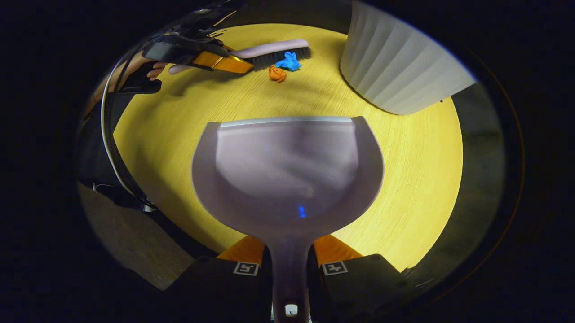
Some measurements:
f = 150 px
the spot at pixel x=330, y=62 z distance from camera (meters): 0.202
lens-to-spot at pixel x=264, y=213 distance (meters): 0.152
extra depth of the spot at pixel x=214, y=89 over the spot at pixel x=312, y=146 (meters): 0.031
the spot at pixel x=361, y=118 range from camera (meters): 0.162
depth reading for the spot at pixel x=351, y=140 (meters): 0.173
